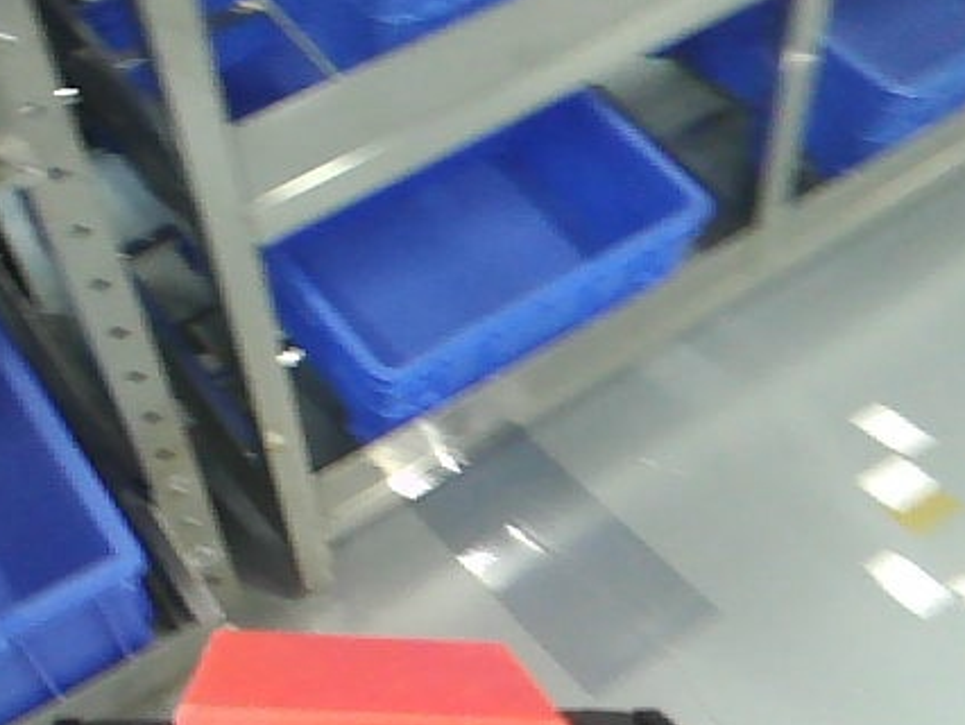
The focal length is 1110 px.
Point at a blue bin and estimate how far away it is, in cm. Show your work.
Pixel: (413, 293)
Edges: (306, 349), (673, 166)
Span in the image = √((673 − 306)² + (349 − 166)²) = 410 px
Physical span ≈ 50.0 cm
Distance = focal length × physical span ÷ span in the image = 1110 × 50.0 ÷ 410 = 135.4 cm
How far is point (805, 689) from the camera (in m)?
1.076
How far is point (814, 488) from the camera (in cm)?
110.1
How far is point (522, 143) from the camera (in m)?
1.542
